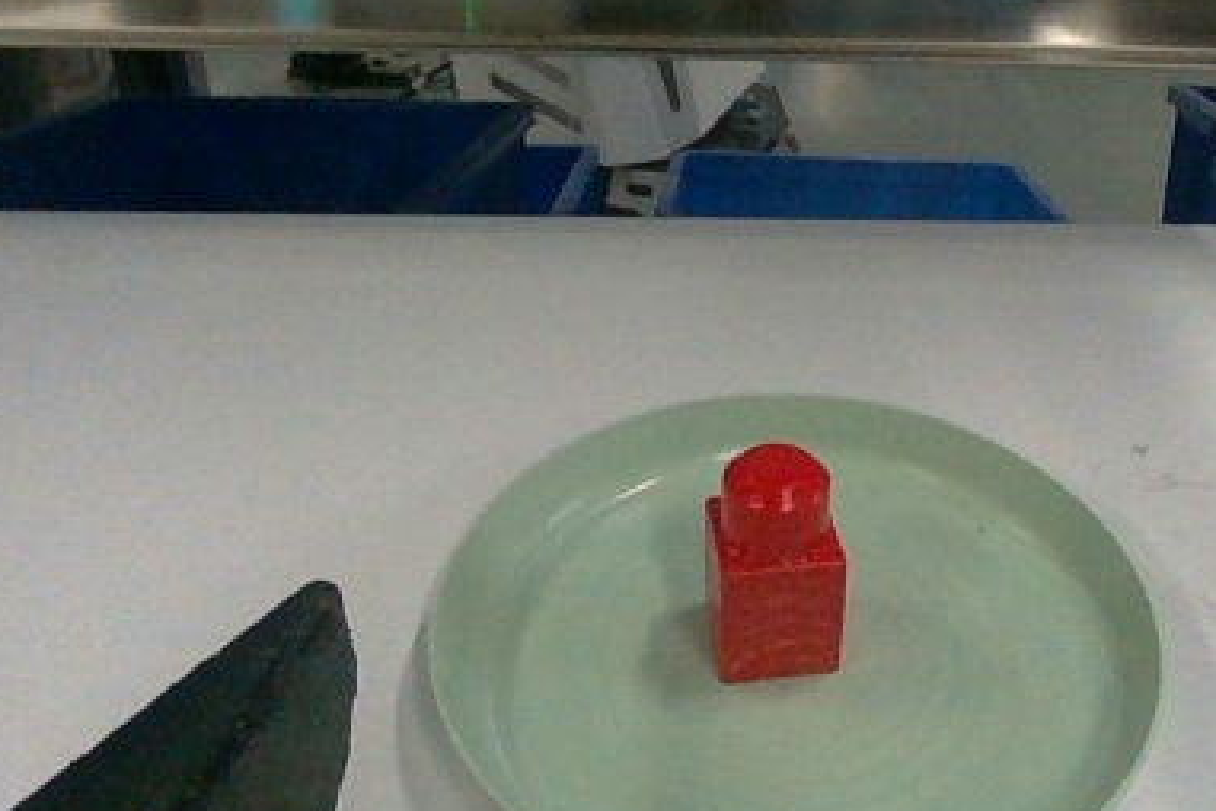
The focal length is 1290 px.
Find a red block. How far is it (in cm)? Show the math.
Pixel: (777, 566)
Edges: (773, 444), (781, 677)
Apparent size = √((781 − 773)² + (677 − 444)²) = 233 px
True size ≈ 6.0 cm
Distance from the camera = focal length × true size / apparent size = 1290 × 6.0 / 233 = 33.2 cm
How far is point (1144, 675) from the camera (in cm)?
31.3
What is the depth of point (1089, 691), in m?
0.320
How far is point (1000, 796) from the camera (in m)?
0.294
